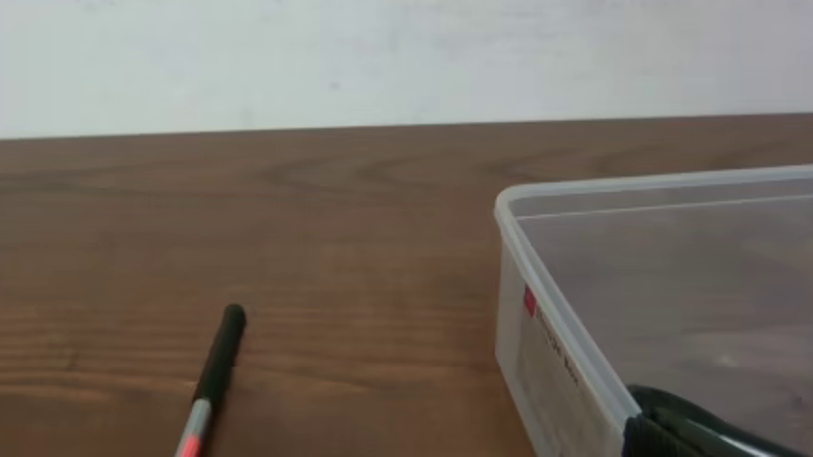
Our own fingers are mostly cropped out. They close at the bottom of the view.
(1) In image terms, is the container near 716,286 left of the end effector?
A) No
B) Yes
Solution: A
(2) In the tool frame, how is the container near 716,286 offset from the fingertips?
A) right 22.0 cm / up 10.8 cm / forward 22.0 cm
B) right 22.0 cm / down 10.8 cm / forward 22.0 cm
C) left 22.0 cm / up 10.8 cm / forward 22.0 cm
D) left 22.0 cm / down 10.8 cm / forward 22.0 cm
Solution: B
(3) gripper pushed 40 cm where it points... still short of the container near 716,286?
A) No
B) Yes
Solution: A
